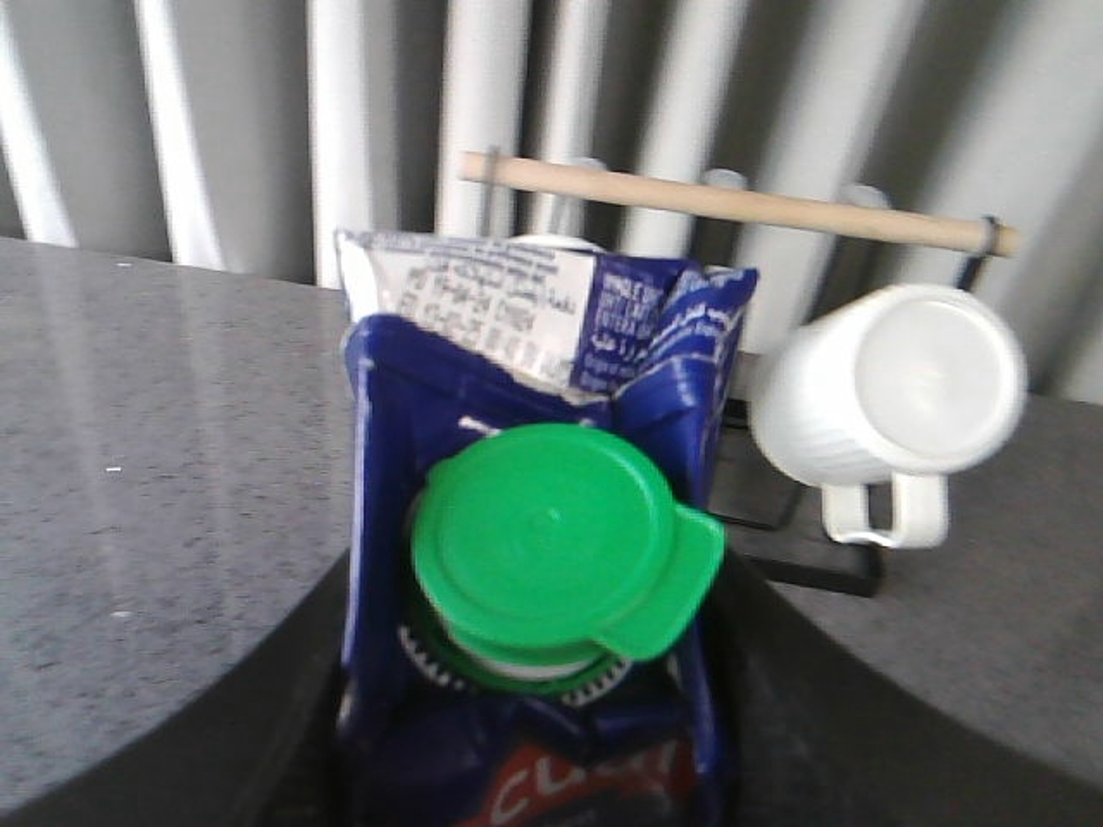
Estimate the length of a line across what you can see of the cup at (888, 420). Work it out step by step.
Physical span ≈ 11.0 cm
Opposite edges: (809, 485), (1006, 325)
Span in the image = √((1006 − 809)² + (485 − 325)²) = 254 px
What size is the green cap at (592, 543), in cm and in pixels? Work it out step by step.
Physical span ≈ 3.2 cm
Opposite edges: (415, 557), (722, 533)
Span in the image = √((722 − 415)² + (557 − 533)²) = 308 px
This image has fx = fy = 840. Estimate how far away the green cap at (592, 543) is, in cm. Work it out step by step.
Distance = focal length × physical span ÷ span in the image = 840 × 3.2 ÷ 308 = 8.7 cm
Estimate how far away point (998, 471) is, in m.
0.522
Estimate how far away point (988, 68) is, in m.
0.463
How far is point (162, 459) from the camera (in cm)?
46.0
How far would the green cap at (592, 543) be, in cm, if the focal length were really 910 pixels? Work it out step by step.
Distance = focal length × physical span ÷ span in the image = 910 × 3.2 ÷ 308 = 9.5 cm
